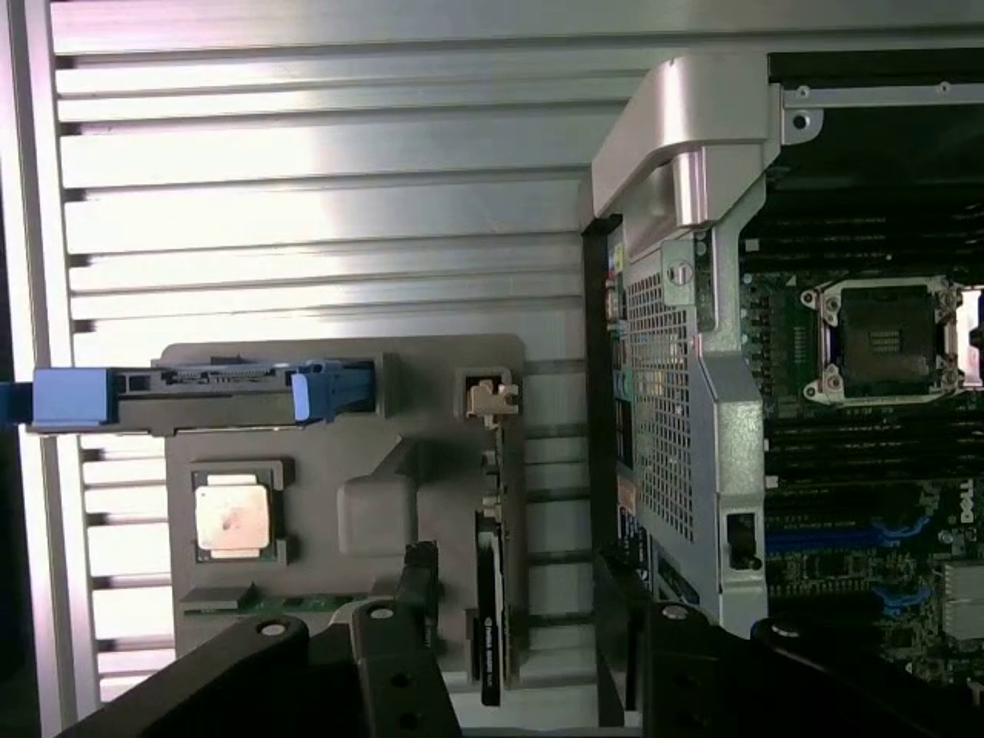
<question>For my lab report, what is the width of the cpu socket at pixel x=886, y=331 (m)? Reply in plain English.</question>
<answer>Something like 0.082m.</answer>
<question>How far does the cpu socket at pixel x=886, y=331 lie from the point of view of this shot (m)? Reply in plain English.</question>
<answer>About 0.358m.</answer>
